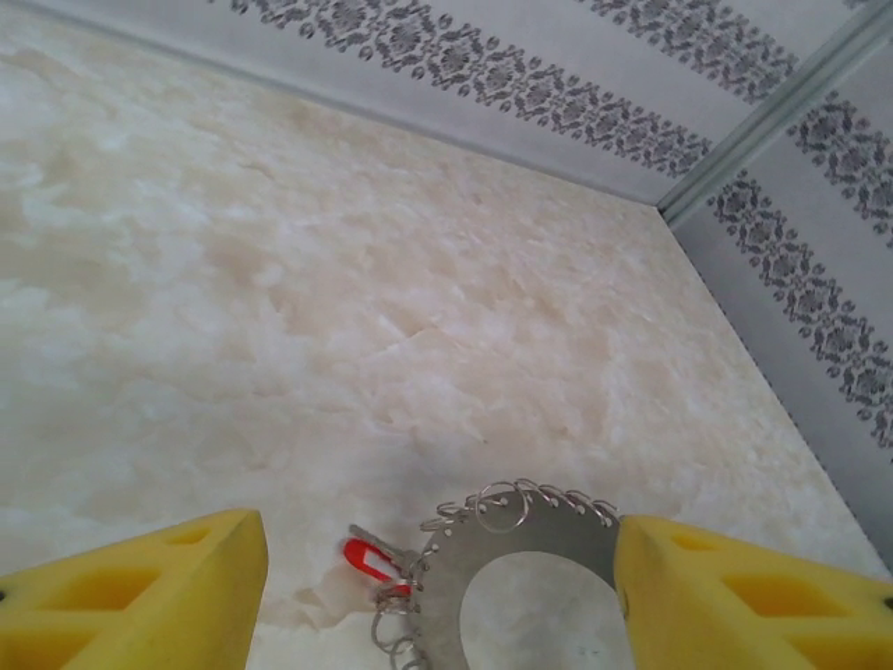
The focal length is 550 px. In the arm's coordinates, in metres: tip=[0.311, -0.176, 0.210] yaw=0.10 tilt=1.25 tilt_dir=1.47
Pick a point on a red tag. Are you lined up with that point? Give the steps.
Red tag: pixel (369, 557)
Where the gripper would land, going straight down: below the picture
Offset right in the picture ≈ 0.068 m
Offset up in the picture ≈ 0.071 m
Picture right, in the arm's axes = (cos(yaw), sin(yaw)) = (cos(0.10), sin(0.10)) = (0.995, 0.100)
Picture up, in the arm's axes = (-sin(yaw), cos(yaw)) = (-0.100, 0.995)
Move = offset right × picture right + offset up × picture up = 0.068 × (0.995, 0.100) + 0.071 × (-0.100, 0.995) = (0.061, 0.077) m
Target = tip + move = (0.311, -0.176) + (0.061, 0.077) = (0.372, -0.099) m
Length of the move = √(0.061² + 0.077²) = 0.098 m
Lined up (within 0.02 m)? 0.098 ≥ 0.02, so no
